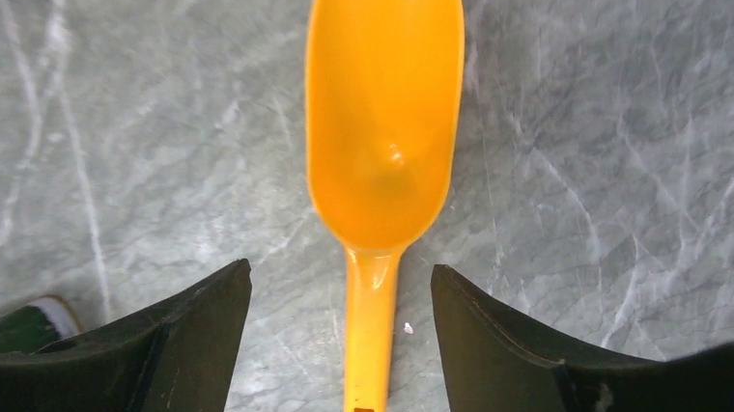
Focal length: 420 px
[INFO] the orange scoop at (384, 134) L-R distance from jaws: right: 0.017 meters
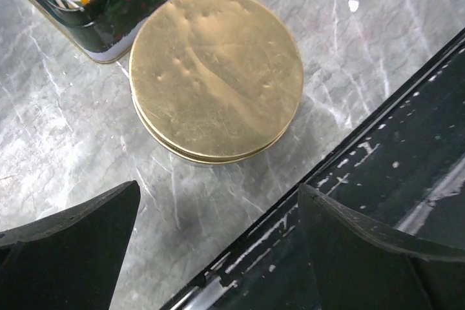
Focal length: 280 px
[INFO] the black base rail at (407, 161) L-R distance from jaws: right: 0.140 meters
